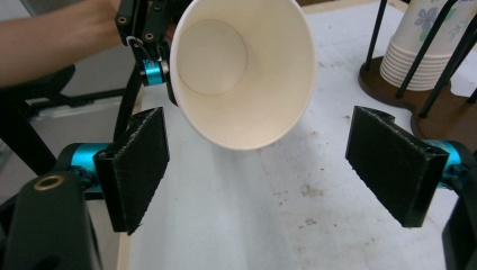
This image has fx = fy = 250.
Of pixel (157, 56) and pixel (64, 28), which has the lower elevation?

pixel (64, 28)

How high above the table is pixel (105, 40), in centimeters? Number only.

10.0

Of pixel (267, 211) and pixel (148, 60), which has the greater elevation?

pixel (148, 60)

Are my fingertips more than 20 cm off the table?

no

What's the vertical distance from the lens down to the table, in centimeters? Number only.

21.8

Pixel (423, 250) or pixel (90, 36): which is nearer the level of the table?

pixel (423, 250)

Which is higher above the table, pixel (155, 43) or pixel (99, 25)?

pixel (155, 43)

